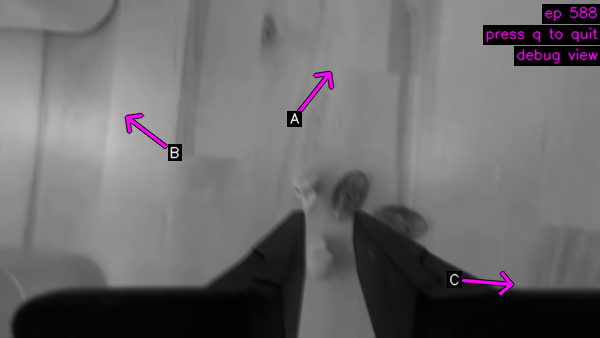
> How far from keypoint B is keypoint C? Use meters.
about 0.209m
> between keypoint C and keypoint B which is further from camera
keypoint B
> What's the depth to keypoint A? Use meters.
about 0.149m
